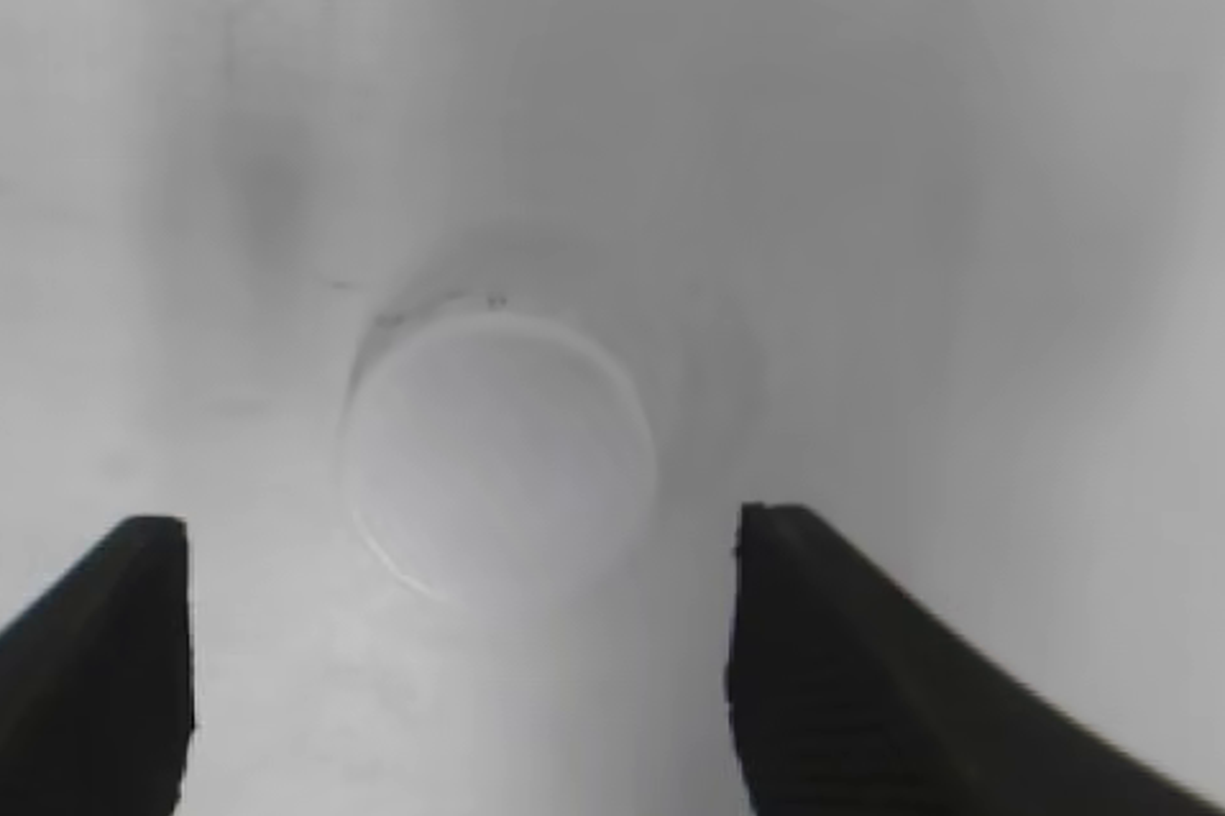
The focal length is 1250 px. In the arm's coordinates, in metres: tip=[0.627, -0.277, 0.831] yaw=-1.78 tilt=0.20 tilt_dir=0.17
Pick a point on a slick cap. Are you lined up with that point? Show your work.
Slick cap: pixel (499, 454)
Spot straight below the gripper: (484, 465)
Offset right in the picture ≈ 0.002 m
Offset up in the picture ≈ 0.001 m
Picture right, in the arm's axes = (cos(yaw), sin(yaw)) = (cos(-1.78), sin(-1.78)) = (-0.208, -0.978)
Picture up, in the arm's axes = (-sin(yaw), cos(yaw)) = (0.978, -0.208)
Move = offset right × picture right + offset up × picture up = 0.002 × (-0.208, -0.978) + 0.001 × (0.978, -0.208) = (0.001, -0.002) m
Target = tip + move = (0.627, -0.277) + (0.001, -0.002) = (0.628, -0.279) m
Distance to move = √(0.001² + (-0.002)²) = 0.002 m
Lined up (within 0.02 m)? 0.002 < 0.02, so yes
